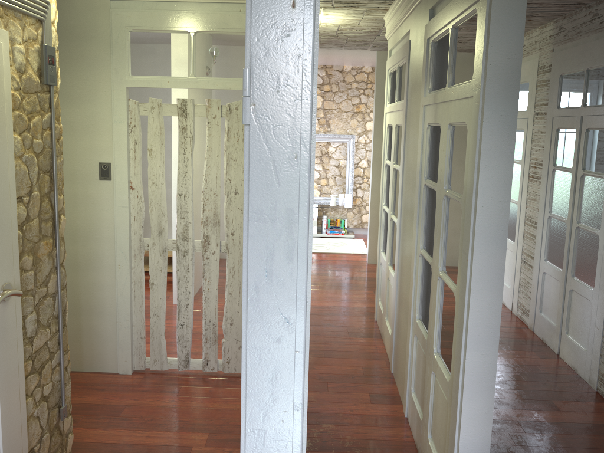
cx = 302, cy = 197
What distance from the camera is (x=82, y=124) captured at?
3.80 m

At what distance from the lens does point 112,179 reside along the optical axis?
3.85 m

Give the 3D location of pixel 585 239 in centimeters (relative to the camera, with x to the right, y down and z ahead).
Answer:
(229, 34, 421)

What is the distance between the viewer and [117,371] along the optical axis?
4.06 metres

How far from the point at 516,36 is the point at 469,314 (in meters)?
1.15

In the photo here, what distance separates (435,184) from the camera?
9.73 ft

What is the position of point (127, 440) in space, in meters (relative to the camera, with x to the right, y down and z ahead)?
(-1.07, 1.49, 3.20)

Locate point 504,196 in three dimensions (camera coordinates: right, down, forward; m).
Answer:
(0.84, 0.00, 2.16)

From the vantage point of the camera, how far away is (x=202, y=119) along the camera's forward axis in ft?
19.7

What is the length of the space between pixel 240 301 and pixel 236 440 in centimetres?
104

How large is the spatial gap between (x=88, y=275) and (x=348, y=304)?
9.41ft

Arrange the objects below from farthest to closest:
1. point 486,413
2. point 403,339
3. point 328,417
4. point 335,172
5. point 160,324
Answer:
point 335,172, point 160,324, point 403,339, point 328,417, point 486,413

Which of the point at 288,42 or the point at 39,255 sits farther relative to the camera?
the point at 39,255

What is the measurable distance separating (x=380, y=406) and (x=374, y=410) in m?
0.07

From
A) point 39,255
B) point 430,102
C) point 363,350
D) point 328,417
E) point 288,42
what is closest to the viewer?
point 288,42

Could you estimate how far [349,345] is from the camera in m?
4.69

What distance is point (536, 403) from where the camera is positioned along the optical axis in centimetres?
376

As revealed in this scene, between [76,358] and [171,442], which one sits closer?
[171,442]

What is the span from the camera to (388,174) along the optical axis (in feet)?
16.4

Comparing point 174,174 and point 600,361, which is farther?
point 174,174

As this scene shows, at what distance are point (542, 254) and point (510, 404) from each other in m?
1.74

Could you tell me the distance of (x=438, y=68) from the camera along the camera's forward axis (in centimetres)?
326

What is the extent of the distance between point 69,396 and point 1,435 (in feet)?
2.19
